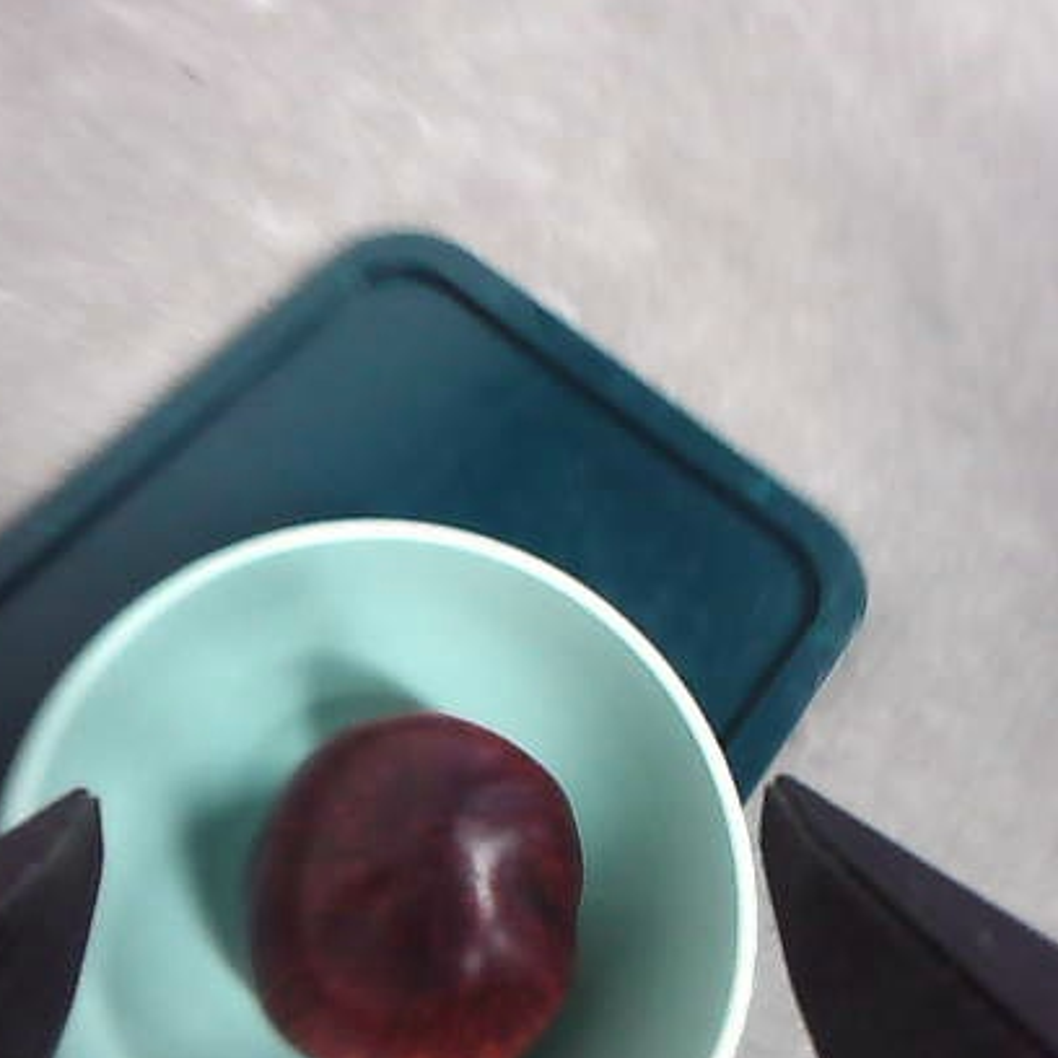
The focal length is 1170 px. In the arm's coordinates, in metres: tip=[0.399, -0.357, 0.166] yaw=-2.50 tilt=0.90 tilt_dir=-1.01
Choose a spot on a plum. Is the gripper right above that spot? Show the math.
Plum: pixel (418, 934)
Spot straight below the gripper: (397, 961)
Error right in the picture ≈ 0.003 m
Error up in the picture ≈ 0.004 m
Picture right, in the arm's axes = (cos(yaw), sin(yaw)) = (cos(-2.50), sin(-2.50)) = (-0.801, -0.598)
Picture up, in the arm's axes = (-sin(yaw), cos(yaw)) = (0.598, -0.801)
Move = error right × picture right + error up × picture up = 0.003 × (-0.801, -0.598) + 0.004 × (0.598, -0.801) = (0.000, -0.005) m
Goal = tip + move = (0.399, -0.357) + (0.000, -0.005) = (0.399, -0.362) m
Distance to move = √(0.000² + (-0.005)²) = 0.005 m
Lined up (within 0.02 m)? 0.005 < 0.02, so yes
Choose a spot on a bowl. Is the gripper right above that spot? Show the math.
Bowl: pixel (628, 766)
Spot straight below the gripper: (397, 961)
Error right in the picture ≈ 0.044 m
Error up in the picture ≈ 0.039 m
Picture right, in the arm's axes = (cos(yaw), sin(yaw)) = (cos(-2.50), sin(-2.50)) = (-0.801, -0.598)
Picture up, in the arm's axes = (-sin(yaw), cos(yaw)) = (0.598, -0.801)
Move = error right × picture right + error up × picture up = 0.044 × (-0.801, -0.598) + 0.039 × (0.598, -0.801) = (-0.012, -0.058) m
Goal = tip + move = (0.399, -0.357) + (-0.012, -0.058) = (0.387, -0.415) m
Distance to move = √((-0.012)² + (-0.058)²) = 0.059 m
Lined up (within 0.02 m)? 0.059 ≥ 0.02, so no
